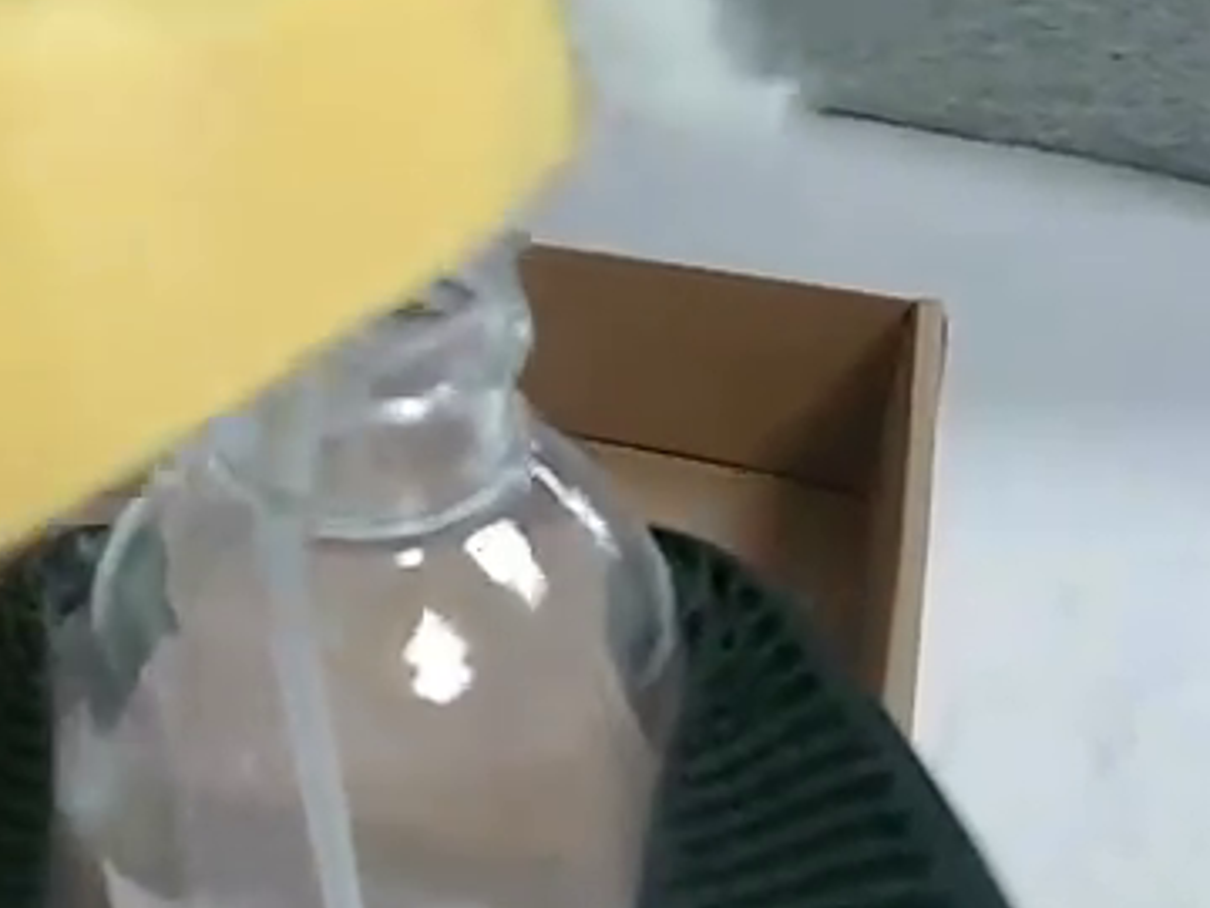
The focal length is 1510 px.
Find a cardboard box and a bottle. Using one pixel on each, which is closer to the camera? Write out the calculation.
Cardboard box: pixel (761, 411), depth ≈ 35.2 cm
Bottle: pixel (492, 627), depth ≈ 9.9 cm
Comparison: 9.9 < 35.2
Answer: bottle
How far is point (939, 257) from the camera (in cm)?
45.8
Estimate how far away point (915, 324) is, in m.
0.319
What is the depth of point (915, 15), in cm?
47.3
